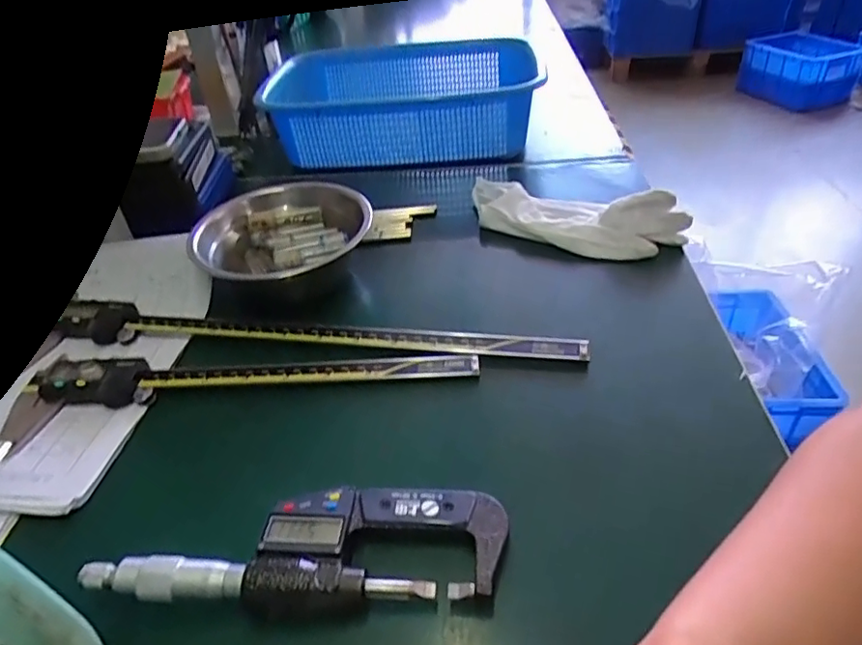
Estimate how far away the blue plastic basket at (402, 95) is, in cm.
61.0
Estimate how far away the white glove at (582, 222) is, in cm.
47.7
